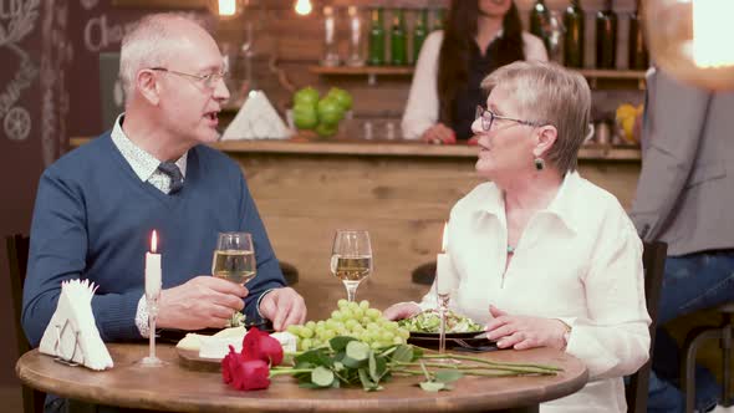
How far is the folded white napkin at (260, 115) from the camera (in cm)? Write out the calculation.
Edges: (223, 133), (291, 133)
True span ≈ 25.8 cm
Span in the image = 291 − 223 = 68 px
Focal length ≈ 1220 px
Depth = focal length × true span / span in the image = 1220 × 25.8 / 68 = 462.9 cm
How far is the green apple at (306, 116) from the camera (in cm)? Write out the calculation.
Edges: (292, 116), (317, 116)
True span ≈ 9.7 cm
Span in the image = 317 − 292 = 25 px
Depth = focal length × true span / span in the image = 1220 × 9.7 / 25 = 473.4 cm
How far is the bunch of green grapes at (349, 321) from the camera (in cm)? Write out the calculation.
Edges: (288, 331), (401, 326)
True span ≈ 19.8 cm
Span in the image = √((401 − 288)² + (331 − 326)²) = 113 px
Depth = focal length × true span / span in the image = 1220 × 19.8 / 113 = 213.8 cm
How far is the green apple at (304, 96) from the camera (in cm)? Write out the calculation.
Edges: (293, 95), (320, 95)
True span ≈ 10.5 cm
Span in the image = 320 − 293 = 27 px
Depth = focal length × true span / span in the image = 1220 × 10.5 / 27 = 474.4 cm
